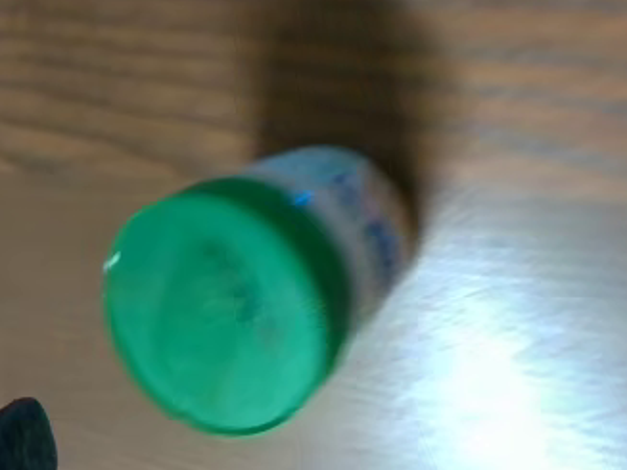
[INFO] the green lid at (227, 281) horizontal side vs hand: Left.
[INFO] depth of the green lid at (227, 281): 16cm.
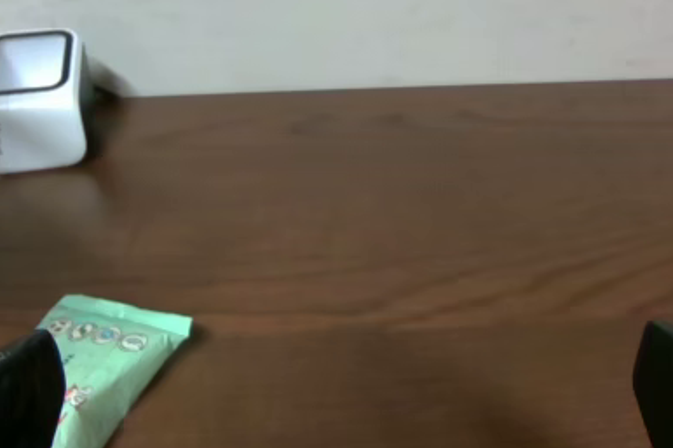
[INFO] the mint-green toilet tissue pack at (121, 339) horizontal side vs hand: Left.
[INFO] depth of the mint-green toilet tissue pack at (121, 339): 28cm.
